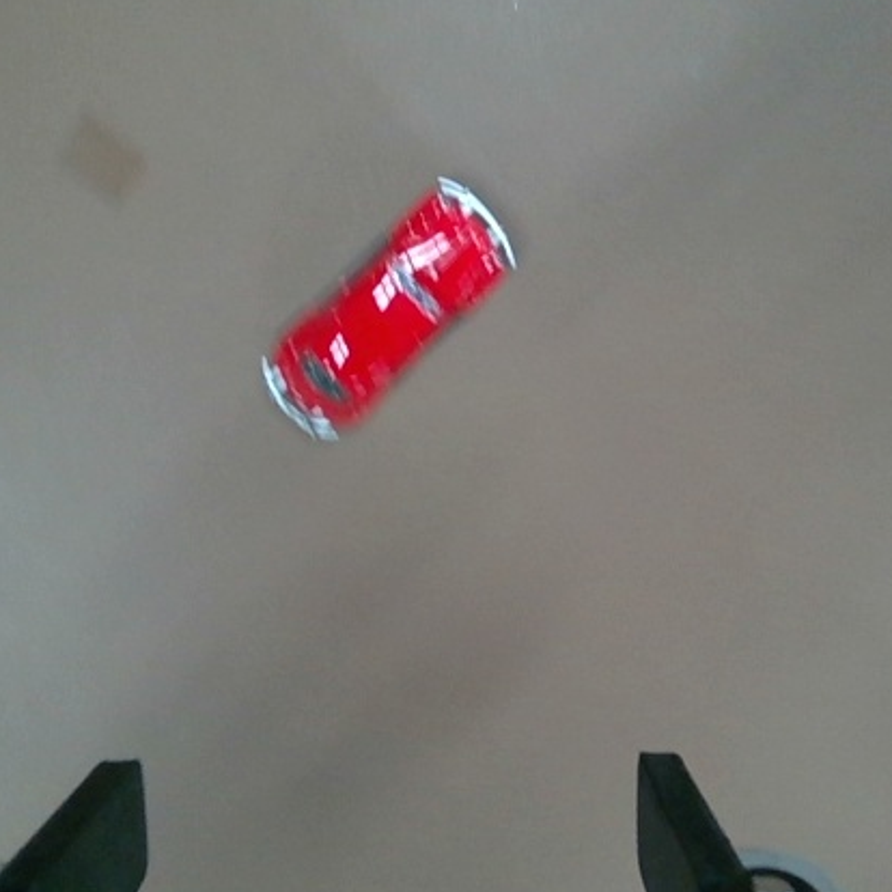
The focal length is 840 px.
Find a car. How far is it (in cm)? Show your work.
Pixel: (444, 259)
Opposite edges: (284, 413), (490, 211)
Span in the image = √((490 - 284)² + (413 - 211)²) = 289 px
True span ≈ 12.3 cm
Distance = focal length · true span / span in the image = 840 · 12.3 / 289 = 35.8 cm
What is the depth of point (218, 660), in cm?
39.0
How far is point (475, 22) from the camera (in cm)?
33.0
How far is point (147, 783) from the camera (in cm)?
40.3
